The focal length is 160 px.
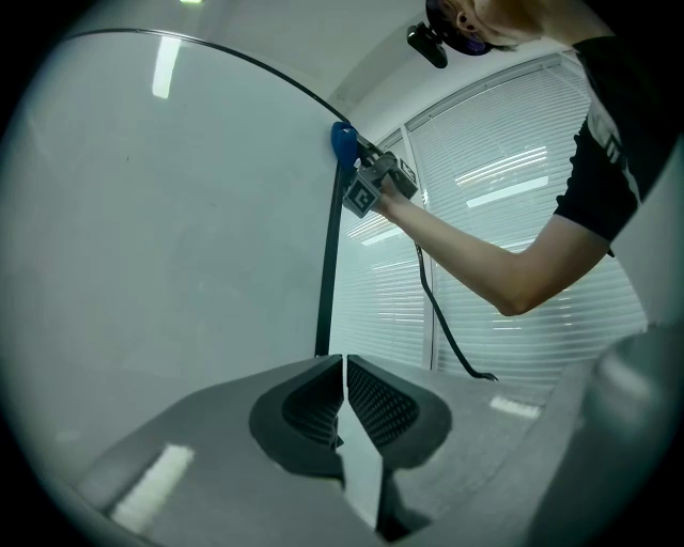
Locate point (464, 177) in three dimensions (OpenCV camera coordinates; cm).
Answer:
(46.1, -36.2, 47.9)

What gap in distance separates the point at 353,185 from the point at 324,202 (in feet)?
0.266

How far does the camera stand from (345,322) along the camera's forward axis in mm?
838

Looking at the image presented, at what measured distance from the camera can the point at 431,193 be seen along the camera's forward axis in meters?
0.582

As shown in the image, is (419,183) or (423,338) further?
(419,183)

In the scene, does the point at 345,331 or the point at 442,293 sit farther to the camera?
the point at 345,331

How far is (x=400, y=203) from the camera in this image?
0.279m

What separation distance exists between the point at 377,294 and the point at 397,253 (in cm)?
19.9

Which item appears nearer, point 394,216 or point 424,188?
point 394,216

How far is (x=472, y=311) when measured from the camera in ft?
1.334

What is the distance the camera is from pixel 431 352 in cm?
46.2

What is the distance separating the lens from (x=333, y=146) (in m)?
0.256

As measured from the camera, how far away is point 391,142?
794 millimetres

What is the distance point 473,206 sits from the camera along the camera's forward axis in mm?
447

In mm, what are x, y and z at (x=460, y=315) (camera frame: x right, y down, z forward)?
(365, 136, 434)

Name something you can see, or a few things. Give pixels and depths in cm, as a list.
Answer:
- cloth (342, 140): 25.0 cm

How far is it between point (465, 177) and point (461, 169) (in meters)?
0.050

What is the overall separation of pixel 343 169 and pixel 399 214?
132 mm
